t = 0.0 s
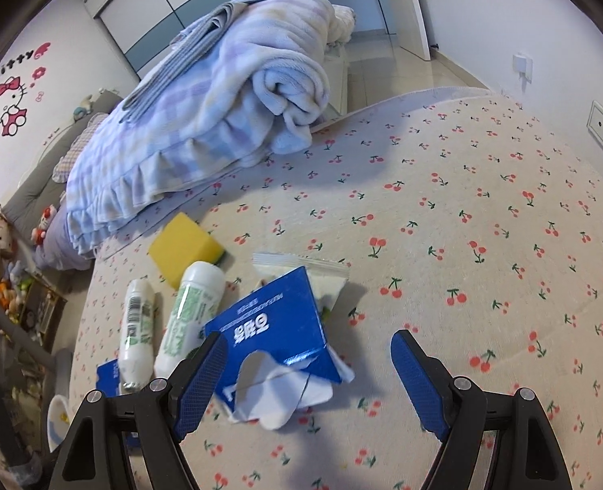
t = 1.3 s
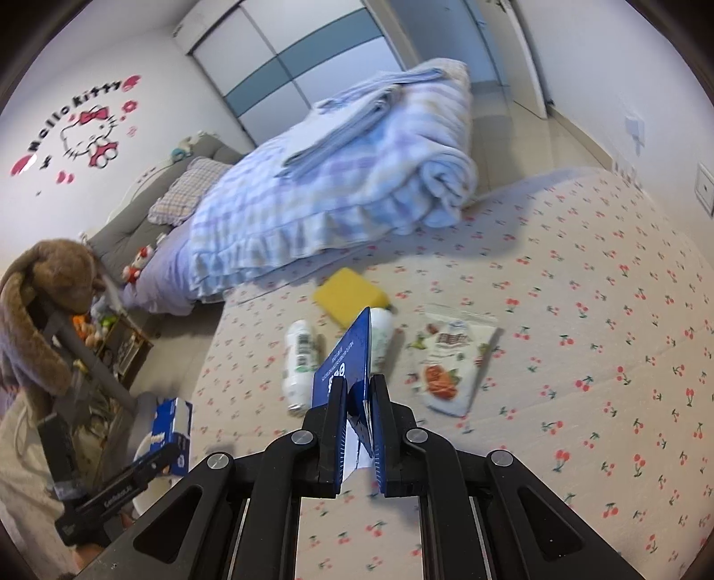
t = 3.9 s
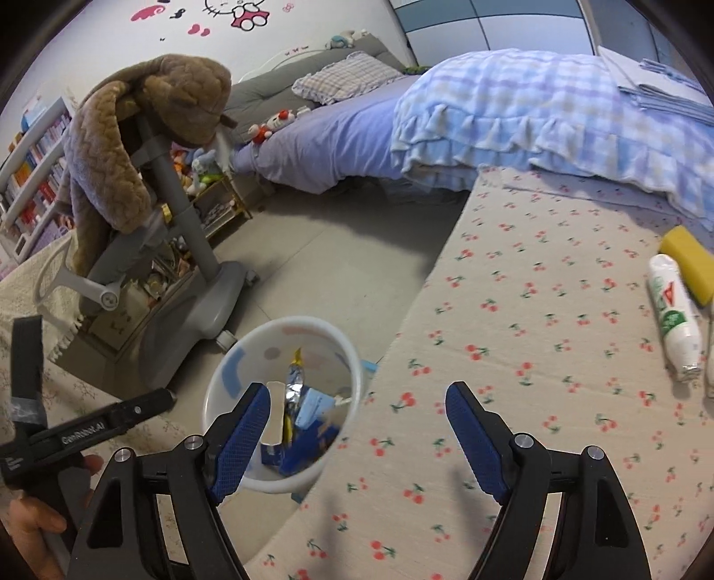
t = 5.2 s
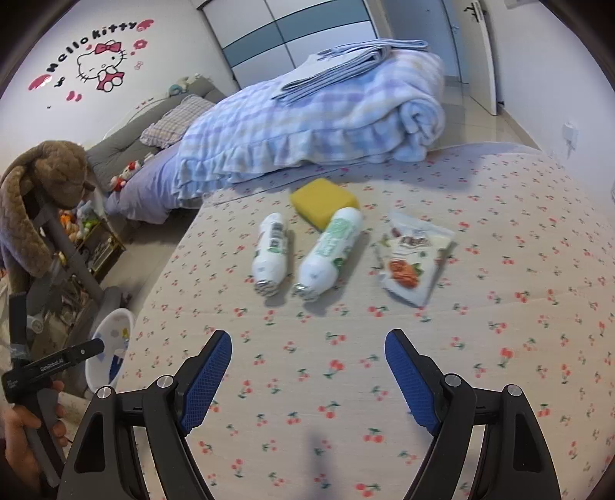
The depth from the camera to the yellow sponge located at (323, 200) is 29.4 cm.
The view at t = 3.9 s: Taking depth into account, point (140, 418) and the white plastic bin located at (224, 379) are 14.9 cm apart.
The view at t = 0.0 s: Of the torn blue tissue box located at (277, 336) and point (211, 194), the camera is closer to the torn blue tissue box located at (277, 336).
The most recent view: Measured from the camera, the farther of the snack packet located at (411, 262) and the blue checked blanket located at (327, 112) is the blue checked blanket.
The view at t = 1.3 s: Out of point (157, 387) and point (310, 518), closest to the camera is point (310, 518).
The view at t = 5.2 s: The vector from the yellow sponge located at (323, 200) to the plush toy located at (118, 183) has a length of 145.6 cm.
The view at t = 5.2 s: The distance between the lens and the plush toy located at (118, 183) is 102.5 cm.
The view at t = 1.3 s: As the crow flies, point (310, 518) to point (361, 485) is 6.2 cm.
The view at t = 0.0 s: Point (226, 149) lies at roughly 24.9 cm from the camera.
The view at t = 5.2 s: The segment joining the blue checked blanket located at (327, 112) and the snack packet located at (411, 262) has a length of 25.8 cm.
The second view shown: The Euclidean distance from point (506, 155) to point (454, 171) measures 122.0 cm.
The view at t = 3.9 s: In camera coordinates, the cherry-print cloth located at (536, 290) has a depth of 20.2 cm.
